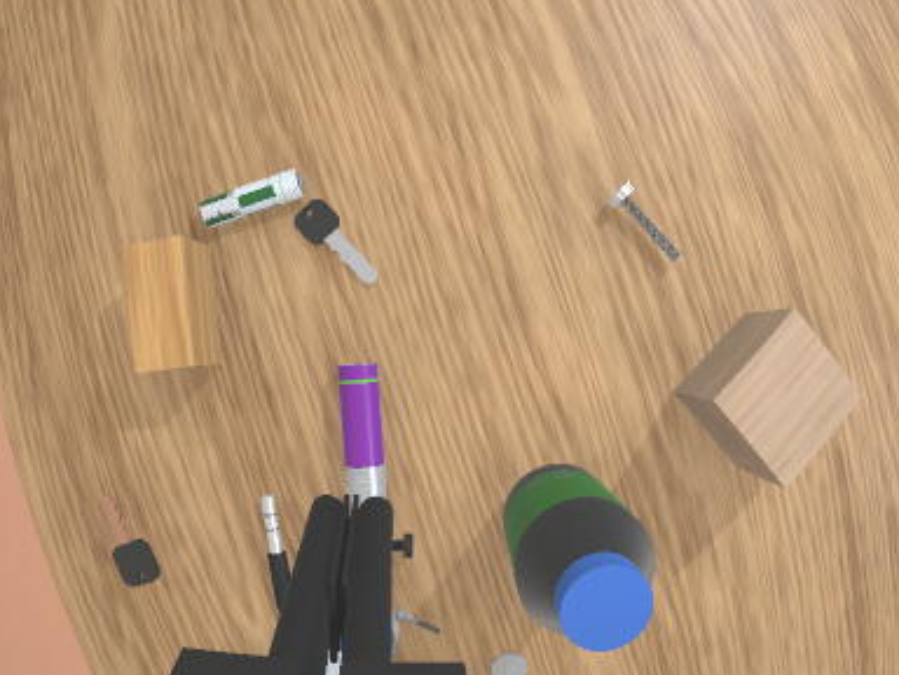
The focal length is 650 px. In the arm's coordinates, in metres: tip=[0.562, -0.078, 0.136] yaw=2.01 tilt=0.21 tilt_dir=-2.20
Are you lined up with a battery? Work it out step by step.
Battery: pixel (361, 430)
Where the gripper would land: (398, 449)
Gap right in the image ≈ -0.015 m
Gap up in the image ≈ 0.011 m
Image right, in the arm's axes = (cos(yaw), sin(yaw)) = (cos(2.01), sin(2.01)) = (-0.425, 0.905)
Image up, in the arm's axes = (-sin(yaw), cos(yaw)) = (-0.905, -0.425)
Move = gap right × image right + gap up × image up = -0.015 × (-0.425, 0.905) + 0.011 × (-0.905, -0.425) = (-0.004, -0.018) m
Target = tip + move = (0.562, -0.078) + (-0.004, -0.018) = (0.558, -0.096) m
Length of the move = √((-0.004)² + (-0.018)²) = 0.018 m
Lined up (within 0.02 m)? 0.018 < 0.02, so yes
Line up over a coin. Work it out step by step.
Coin: pixel (509, 669)
Where the gripper would land: (398, 449)
Gap right in the image ≈ 0.059 m
Gap up in the image ≈ -0.113 m
Image right, in the arm's axes = (cos(yaw), sin(yaw)) = (cos(2.01), sin(2.01)) = (-0.425, 0.905)
Image up, in the arm's axes = (-sin(yaw), cos(yaw)) = (-0.905, -0.425)
Move = gap right × image right + gap up × image up = 0.059 × (-0.425, 0.905) + (-0.113) × (-0.905, -0.425) = (0.077, 0.101) m
Target = tip + move = (0.562, -0.078) + (0.077, 0.101) = (0.639, 0.023) m
Length of the move = √(0.077² + 0.101²) = 0.127 m
Lined up before moving (within 0.02 m)? 0.127 ≥ 0.02, so no
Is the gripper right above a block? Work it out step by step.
Block: pixel (172, 305)
Where the gripper would land: (398, 449)
Gap right in the image ≈ -0.098 m
Gap up in the image ≈ 0.064 m
Image right, in the arm's axes = (cos(yaw), sin(yaw)) = (cos(2.01), sin(2.01)) = (-0.425, 0.905)
Image up, in the arm's axes = (-sin(yaw), cos(yaw)) = (-0.905, -0.425)
Move = gap right × image right + gap up × image up = -0.098 × (-0.425, 0.905) + 0.064 × (-0.905, -0.425) = (-0.016, -0.116) m
Target = tip + move = (0.562, -0.078) + (-0.016, -0.116) = (0.546, -0.194) m
Length of the move = √((-0.016)² + (-0.116)²) = 0.117 m
Lined up (within 0.02 m)? 0.117 ≥ 0.02, so no
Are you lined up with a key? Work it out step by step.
Key: pixel (328, 233)
Where the gripper would land: (398, 449)
Gap right in the image ≈ -0.034 m
Gap up in the image ≈ 0.101 m
Image right, in the arm's axes = (cos(yaw), sin(yaw)) = (cos(2.01), sin(2.01)) = (-0.425, 0.905)
Image up, in the arm's axes = (-sin(yaw), cos(yaw)) = (-0.905, -0.425)
Move = gap right × image right + gap up × image up = -0.034 × (-0.425, 0.905) + 0.101 × (-0.905, -0.425) = (-0.077, -0.074) m
Target = tip + move = (0.562, -0.078) + (-0.077, -0.074) = (0.485, -0.152) m
Length of the move = √((-0.077)² + (-0.074)²) = 0.107 m
Lined up (within 0.02 m)? 0.107 ≥ 0.02, so no
